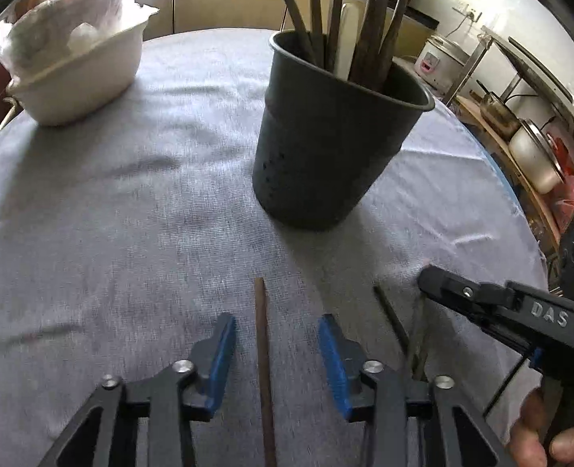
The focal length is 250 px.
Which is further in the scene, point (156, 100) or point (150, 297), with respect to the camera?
point (156, 100)

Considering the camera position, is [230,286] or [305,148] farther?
[230,286]

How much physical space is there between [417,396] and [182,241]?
14.1 centimetres

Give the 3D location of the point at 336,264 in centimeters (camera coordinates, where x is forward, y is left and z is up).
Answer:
(15.2, -3.1, -1.9)

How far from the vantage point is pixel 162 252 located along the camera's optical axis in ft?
0.432

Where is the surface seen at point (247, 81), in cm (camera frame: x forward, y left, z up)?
(23.9, 4.2, 17.4)

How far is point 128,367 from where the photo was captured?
0.317 feet

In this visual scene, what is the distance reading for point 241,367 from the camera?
111 millimetres

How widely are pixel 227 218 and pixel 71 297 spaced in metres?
0.115

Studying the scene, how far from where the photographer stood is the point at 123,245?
0.128 m

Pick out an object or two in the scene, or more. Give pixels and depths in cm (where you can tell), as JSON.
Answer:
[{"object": "round table", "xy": [74, 207], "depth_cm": 13.1}, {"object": "plastic-wrapped load", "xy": [74, 66]}, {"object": "brown chopstick", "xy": [263, 344], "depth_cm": 12.0}, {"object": "black utensil holder", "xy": [331, 142], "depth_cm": 9.7}]

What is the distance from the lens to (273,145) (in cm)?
11.6

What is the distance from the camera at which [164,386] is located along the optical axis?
61 mm

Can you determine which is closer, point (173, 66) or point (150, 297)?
point (150, 297)

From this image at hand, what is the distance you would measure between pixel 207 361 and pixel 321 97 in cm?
10.6

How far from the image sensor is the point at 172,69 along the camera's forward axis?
9.34 inches

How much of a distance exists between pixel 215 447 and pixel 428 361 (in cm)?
14.4

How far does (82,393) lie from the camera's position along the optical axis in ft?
0.261
